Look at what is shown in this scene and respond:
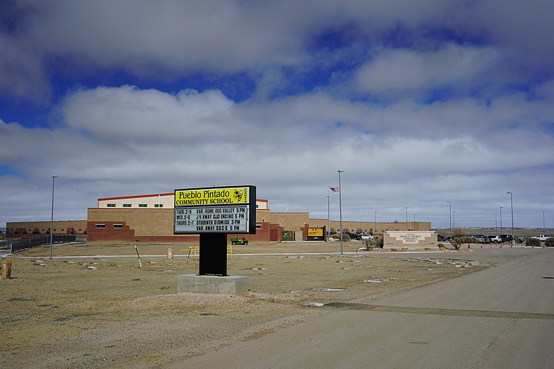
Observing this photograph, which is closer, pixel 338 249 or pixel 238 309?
pixel 238 309

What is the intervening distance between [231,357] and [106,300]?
9.58 m

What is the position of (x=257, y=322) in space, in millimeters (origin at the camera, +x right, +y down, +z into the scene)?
(-485, 3527, 12570)

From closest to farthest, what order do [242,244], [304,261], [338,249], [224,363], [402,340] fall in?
[224,363] < [402,340] < [304,261] < [338,249] < [242,244]

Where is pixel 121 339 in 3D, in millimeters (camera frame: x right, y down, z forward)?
(-3369, 3361, 10695)

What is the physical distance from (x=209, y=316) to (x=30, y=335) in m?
4.49

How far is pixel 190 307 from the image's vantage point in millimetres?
15500

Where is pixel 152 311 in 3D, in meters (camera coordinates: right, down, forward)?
(-3.72, 3.79, 14.76)

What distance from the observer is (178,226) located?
63.3 ft

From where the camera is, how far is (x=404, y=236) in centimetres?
6209

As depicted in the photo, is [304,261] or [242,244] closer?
[304,261]

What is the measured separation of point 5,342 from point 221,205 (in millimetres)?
9022

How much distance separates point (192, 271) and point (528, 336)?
2298 centimetres

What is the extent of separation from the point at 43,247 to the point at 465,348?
7051 centimetres

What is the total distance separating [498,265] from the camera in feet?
114

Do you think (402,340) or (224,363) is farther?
(402,340)

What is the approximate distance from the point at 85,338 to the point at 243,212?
26.1ft

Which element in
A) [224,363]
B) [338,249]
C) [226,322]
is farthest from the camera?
[338,249]

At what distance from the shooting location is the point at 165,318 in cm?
1334

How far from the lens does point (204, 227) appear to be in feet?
61.1

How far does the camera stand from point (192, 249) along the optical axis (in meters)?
61.0

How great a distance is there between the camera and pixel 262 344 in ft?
32.6

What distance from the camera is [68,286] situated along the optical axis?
21.8m
